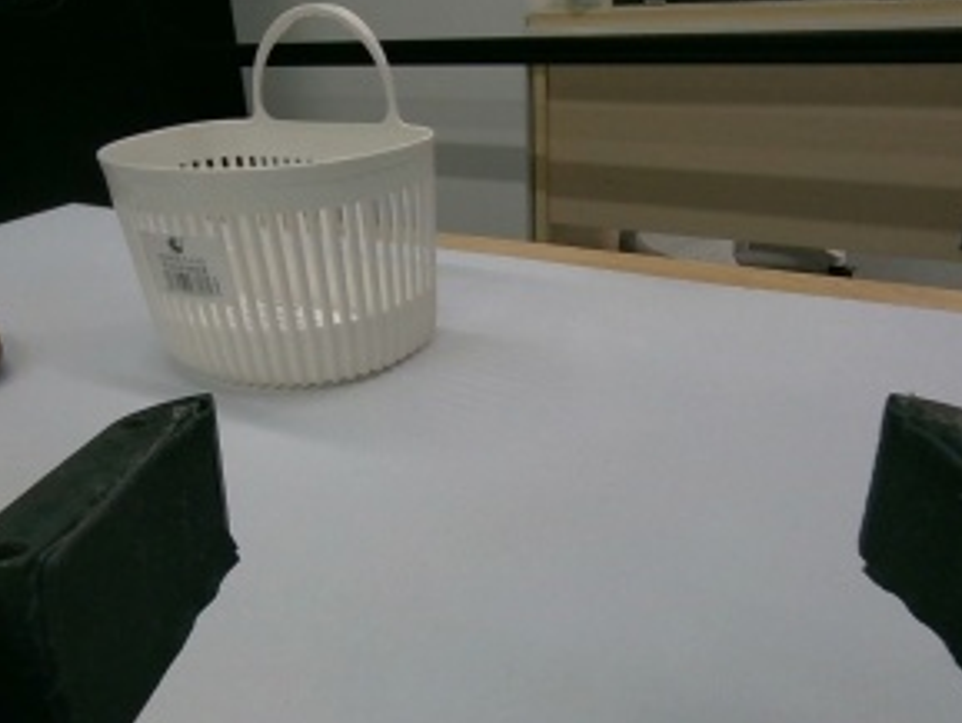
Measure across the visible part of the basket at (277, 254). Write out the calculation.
Real span ≈ 14.5 cm
Edge pixels: (130, 257), (434, 158)
Span in pixels = √((434 − 130)² + (257 − 158)²) = 320 px
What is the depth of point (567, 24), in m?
1.34
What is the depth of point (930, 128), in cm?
120.7
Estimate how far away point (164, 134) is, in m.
0.38
